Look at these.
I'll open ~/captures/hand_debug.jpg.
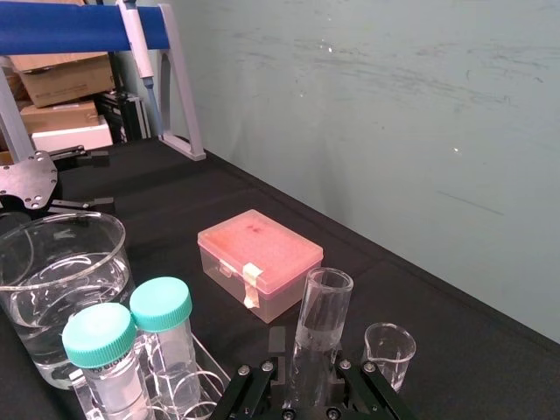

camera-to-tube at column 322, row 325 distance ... 5.6 inches.
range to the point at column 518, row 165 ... 21.6 inches.
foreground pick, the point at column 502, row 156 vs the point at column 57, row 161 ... The point at column 57, row 161.
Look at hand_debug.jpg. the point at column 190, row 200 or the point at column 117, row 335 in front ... The point at column 117, row 335.
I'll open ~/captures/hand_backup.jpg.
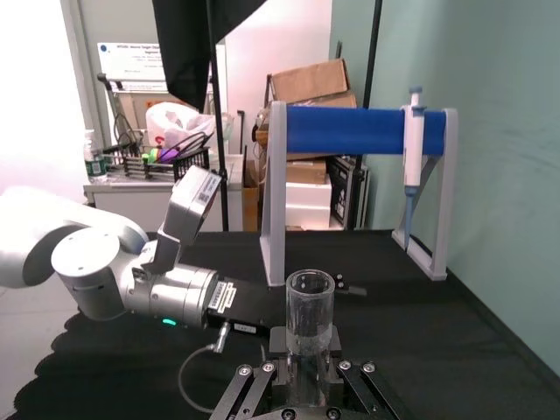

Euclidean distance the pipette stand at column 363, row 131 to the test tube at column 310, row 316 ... 17.2 inches.
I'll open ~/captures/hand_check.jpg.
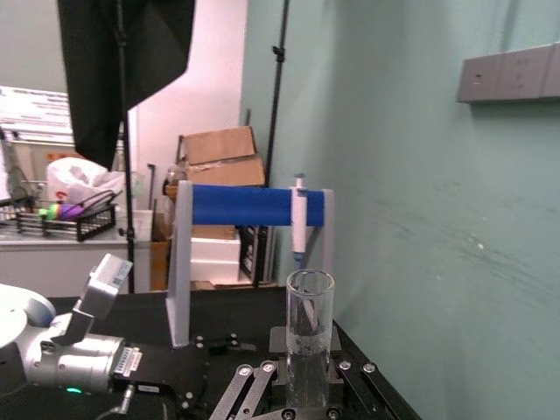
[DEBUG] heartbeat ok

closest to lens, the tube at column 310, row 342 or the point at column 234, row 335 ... The tube at column 310, row 342.
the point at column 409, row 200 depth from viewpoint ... 36.0 inches.
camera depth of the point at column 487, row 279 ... 27.7 inches.
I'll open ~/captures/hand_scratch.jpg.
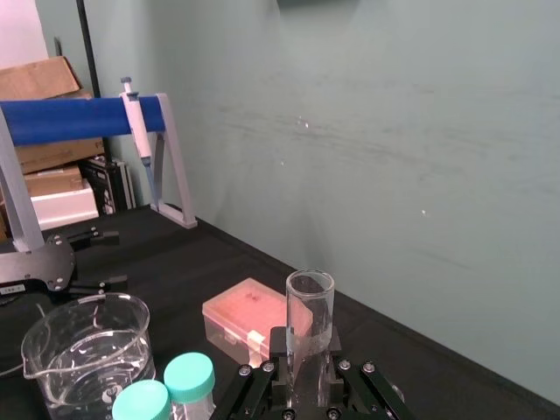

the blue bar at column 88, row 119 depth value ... 23.5 inches.
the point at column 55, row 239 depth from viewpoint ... 16.0 inches.
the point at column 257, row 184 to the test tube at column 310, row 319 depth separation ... 36.0 inches.
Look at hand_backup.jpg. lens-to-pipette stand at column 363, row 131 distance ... 20.7 inches.
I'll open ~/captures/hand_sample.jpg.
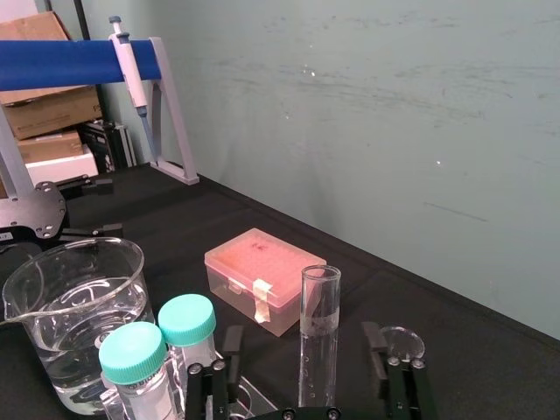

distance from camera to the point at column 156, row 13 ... 45.9 inches.
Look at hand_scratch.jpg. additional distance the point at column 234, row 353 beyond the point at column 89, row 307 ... 3.1 inches.
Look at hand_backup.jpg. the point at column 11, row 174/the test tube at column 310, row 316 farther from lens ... The point at column 11, row 174.
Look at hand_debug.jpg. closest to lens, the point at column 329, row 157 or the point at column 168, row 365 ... The point at column 168, row 365.
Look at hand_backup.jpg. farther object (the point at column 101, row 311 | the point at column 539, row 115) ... The point at column 539, row 115.
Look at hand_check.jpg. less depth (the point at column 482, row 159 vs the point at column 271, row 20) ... The point at column 482, row 159.
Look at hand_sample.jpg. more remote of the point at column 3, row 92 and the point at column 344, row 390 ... The point at column 3, row 92.
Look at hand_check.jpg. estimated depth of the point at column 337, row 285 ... 49.7 inches.
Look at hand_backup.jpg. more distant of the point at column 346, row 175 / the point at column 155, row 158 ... The point at column 346, row 175.
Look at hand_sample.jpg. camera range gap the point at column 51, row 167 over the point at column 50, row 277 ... 49.1 inches.
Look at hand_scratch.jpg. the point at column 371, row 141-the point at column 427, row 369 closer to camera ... The point at column 427, row 369.
